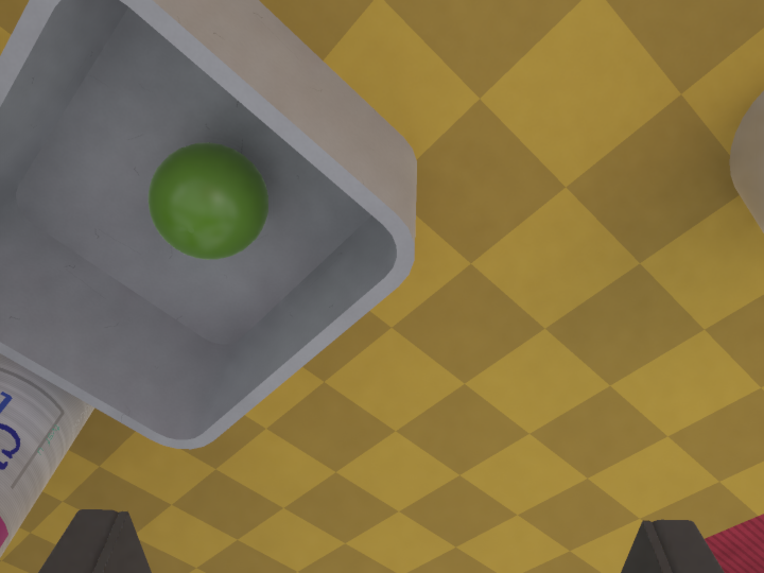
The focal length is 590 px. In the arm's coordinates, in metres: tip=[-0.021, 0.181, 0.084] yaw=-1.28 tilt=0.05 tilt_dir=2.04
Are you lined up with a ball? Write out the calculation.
Ball: pixel (208, 201)
Where the gripper would land: (400, 286)
Gap right in the picture ≈ -0.047 m
Gap up in the picture ≈ 0.045 m
Picture right, in the arm's axes = (cos(yaw), sin(yaw)) = (cos(-1.28), sin(-1.28)) = (0.287, -0.958)
Picture up, in the arm's axes = (-sin(yaw), cos(yaw)) = (0.958, 0.287)
Move = gap right × picture right + gap up × picture up = -0.047 × (0.287, -0.958) + 0.045 × (0.958, 0.287) = (0.030, 0.058) m
Goal = tip + move = (-0.021, 0.181) + (0.030, 0.058) = (0.009, 0.239) m
Length of the move = √(0.030² + 0.058²) = 0.065 m
Lined up (within 0.02 m)? 0.065 ≥ 0.02, so no
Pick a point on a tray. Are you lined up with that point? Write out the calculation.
Tray: pixel (103, 244)
Where the gripper would land: (400, 286)
Gap right in the picture ≈ -0.094 m
Gap up in the picture ≈ 0.014 m
Picture right, in the arm's axes = (cos(yaw), sin(yaw)) = (cos(-1.28), sin(-1.28)) = (0.287, -0.958)
Picture up, in the arm's axes = (-sin(yaw), cos(yaw)) = (0.958, 0.287)
Move = gap right × picture right + gap up × picture up = -0.094 × (0.287, -0.958) + 0.014 × (0.958, 0.287) = (-0.014, 0.094) m
Goal = tip + move = (-0.021, 0.181) + (-0.014, 0.094) = (-0.035, 0.275) m
Length of the move = √((-0.014)² + 0.094²) = 0.095 m
Lined up (within 0.02 m)? 0.095 ≥ 0.02, so no
